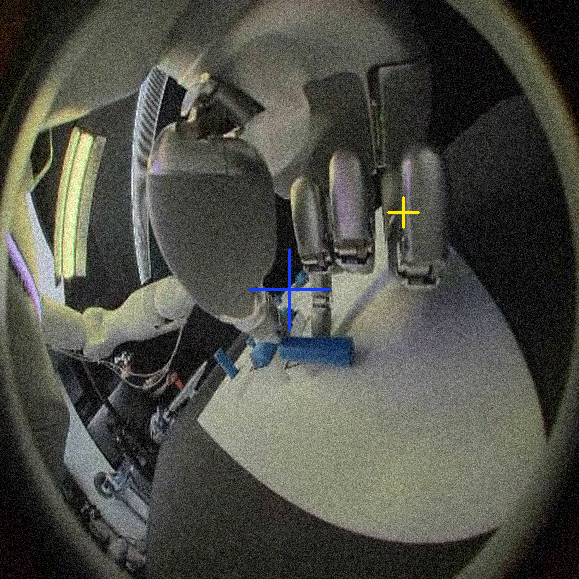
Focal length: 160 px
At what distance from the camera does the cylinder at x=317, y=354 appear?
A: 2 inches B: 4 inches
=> B: 4 inches
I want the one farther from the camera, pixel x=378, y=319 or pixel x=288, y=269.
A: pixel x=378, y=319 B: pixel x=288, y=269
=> B: pixel x=288, y=269
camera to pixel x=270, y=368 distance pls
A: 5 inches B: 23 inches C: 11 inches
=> A: 5 inches
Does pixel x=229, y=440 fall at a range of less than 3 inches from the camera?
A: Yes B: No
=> B: No
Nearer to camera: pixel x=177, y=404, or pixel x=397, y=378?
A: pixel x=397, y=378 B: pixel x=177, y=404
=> A: pixel x=397, y=378
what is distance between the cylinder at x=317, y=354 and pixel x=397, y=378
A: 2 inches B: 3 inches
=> A: 2 inches
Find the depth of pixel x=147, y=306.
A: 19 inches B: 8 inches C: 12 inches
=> C: 12 inches
